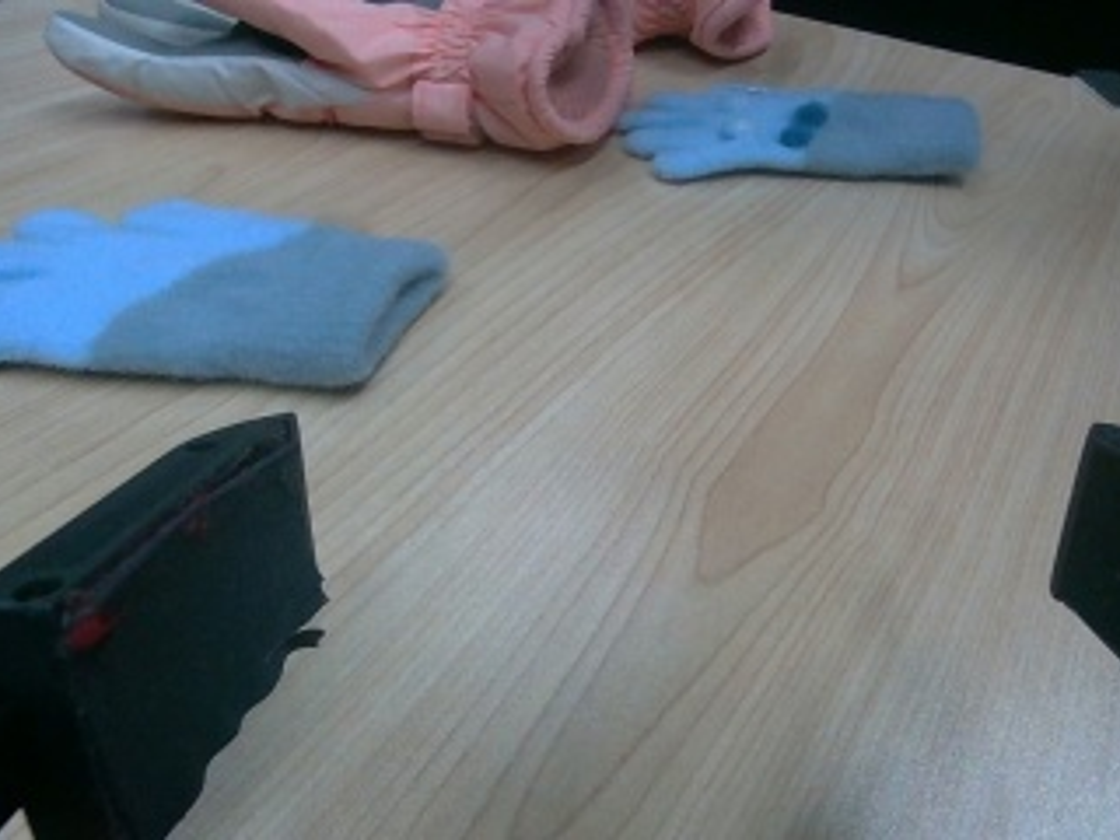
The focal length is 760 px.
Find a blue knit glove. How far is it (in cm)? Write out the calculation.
Location: (729, 131)
Edges: (624, 135), (978, 131)
Apparent size = √((978 − 624)² + (135 − 131)²) = 354 px
Real size ≈ 13.1 cm
Distance = focal length × real size / apparent size = 760 × 13.1 / 354 = 28.1 cm
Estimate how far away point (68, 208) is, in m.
0.241
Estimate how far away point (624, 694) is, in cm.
12.8
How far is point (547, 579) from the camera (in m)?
0.145
